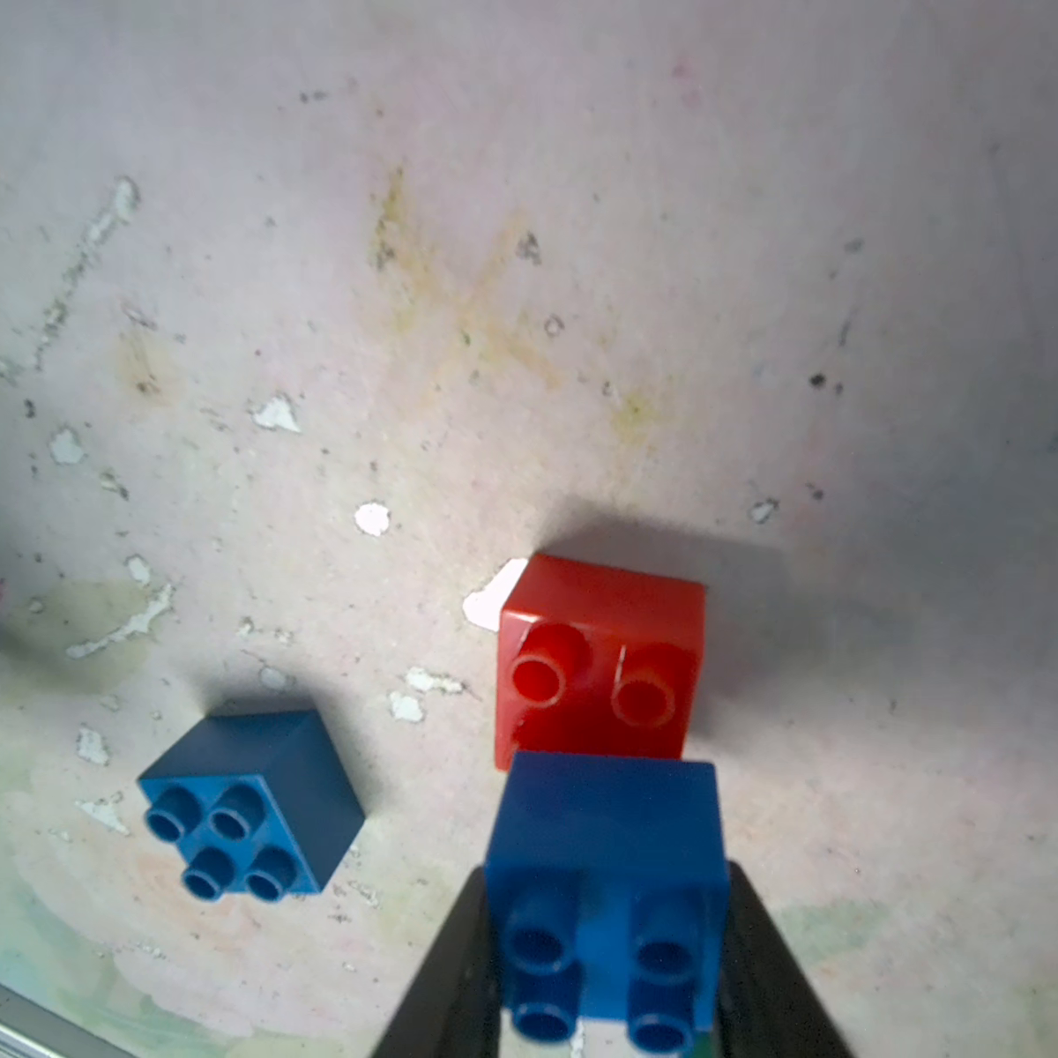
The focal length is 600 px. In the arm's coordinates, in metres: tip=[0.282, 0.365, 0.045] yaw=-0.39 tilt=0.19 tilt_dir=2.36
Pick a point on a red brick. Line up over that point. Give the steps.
Red brick: pixel (602, 664)
Going straight down, the gripper lands at: (594, 884)
Error right in the image ≈ 0.000 m
Error up in the image ≈ 0.032 m
Image right, in the arm's axes = (cos(yaw), sin(yaw)) = (cos(-0.39), sin(-0.39)) = (0.925, -0.380)
Image up, in the arm's axes = (-sin(yaw), cos(yaw)) = (0.380, 0.925)
Move = error right · image right + error up · image up = 0.000 · (0.925, -0.380) + 0.032 · (0.380, 0.925) = (0.012, 0.030) m
Target = tip + move = (0.282, 0.365) + (0.012, 0.030) = (0.294, 0.395) m
Length of the move = √(0.012² + 0.030²) = 0.032 m
Already lined up (within 0.02 m)? 0.032 ≥ 0.02, so no
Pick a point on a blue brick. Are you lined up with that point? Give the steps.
Blue brick: pixel (602, 826)
Going straight down, the gripper lands at: (594, 884)
Error right in the image ≈ 0.002 m
Error up in the image ≈ 0.019 m
Image right, in the arm's axes = (cos(yaw), sin(yaw)) = (cos(-0.39), sin(-0.39)) = (0.925, -0.380)
Image up, in the arm's axes = (-sin(yaw), cos(yaw)) = (0.380, 0.925)
Move = error right · image right + error up · image up = 0.002 · (0.925, -0.380) + 0.019 · (0.380, 0.925) = (0.009, 0.017) m
Target = tip + move = (0.282, 0.365) + (0.009, 0.017) = (0.291, 0.382) m
Length of the move = √(0.009² + 0.017²) = 0.019 m
Lined up (within 0.02 m)? 0.019 < 0.02, so yes
